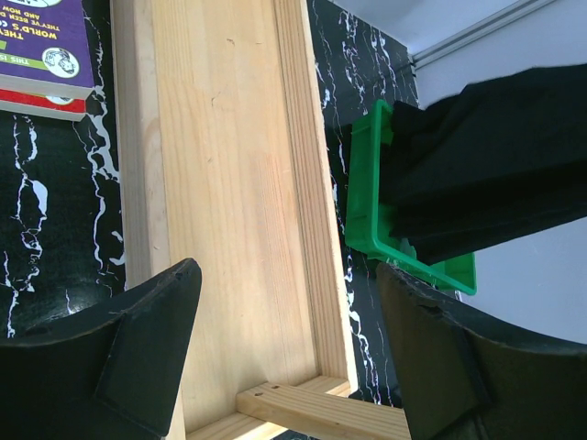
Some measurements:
1. How much reach is still needed along the approach axis to get level with the purple printed booklet (millimeters)? Leave out the unit.
188
2. Figure out whether the purple printed booklet lies left or right of the hand.
left
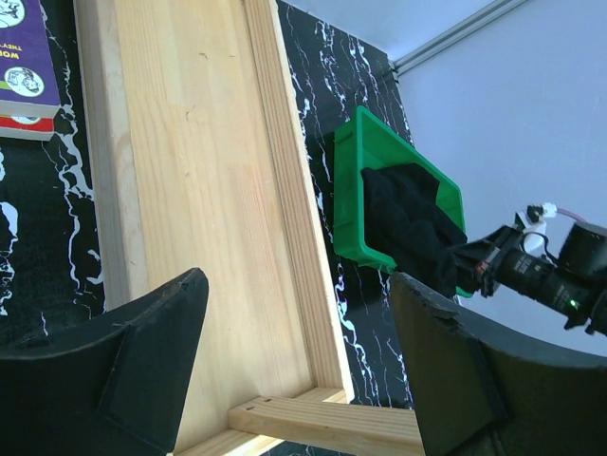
3. How much reach is still needed along the approach axis to get level with the purple printed booklet (millimeters)? Leave out the unit.
178
4. Figure out whether the purple printed booklet lies left or right of the hand.
left
